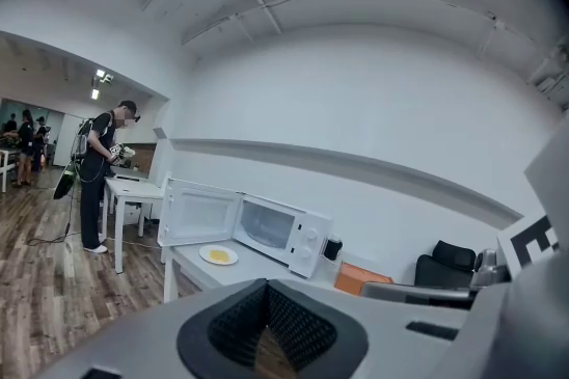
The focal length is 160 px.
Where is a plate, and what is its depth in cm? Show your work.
Position in the image: (218, 254)
Endpoints: (199, 255), (238, 255)
Span in the image = 238 - 199 = 39 px
Physical span ≈ 15.4 cm
Depth = focal length × physical span / span in the image = 160 × 15.4 / 39 = 63.2 cm
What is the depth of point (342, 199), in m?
1.225
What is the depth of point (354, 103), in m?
1.049
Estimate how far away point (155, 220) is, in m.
2.398
